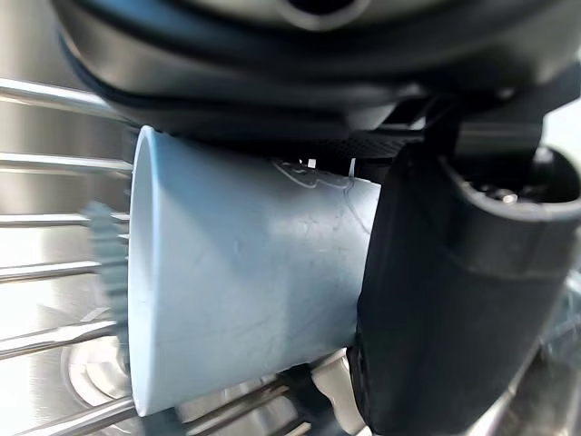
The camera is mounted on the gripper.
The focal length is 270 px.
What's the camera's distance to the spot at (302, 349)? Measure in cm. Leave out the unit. 7.7
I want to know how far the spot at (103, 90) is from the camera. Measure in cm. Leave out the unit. 5.3
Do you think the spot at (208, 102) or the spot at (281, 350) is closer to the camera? spot at (208, 102)
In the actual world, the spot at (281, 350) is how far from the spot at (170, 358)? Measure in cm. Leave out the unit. 2.8
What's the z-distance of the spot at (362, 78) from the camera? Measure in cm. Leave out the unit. 4.5
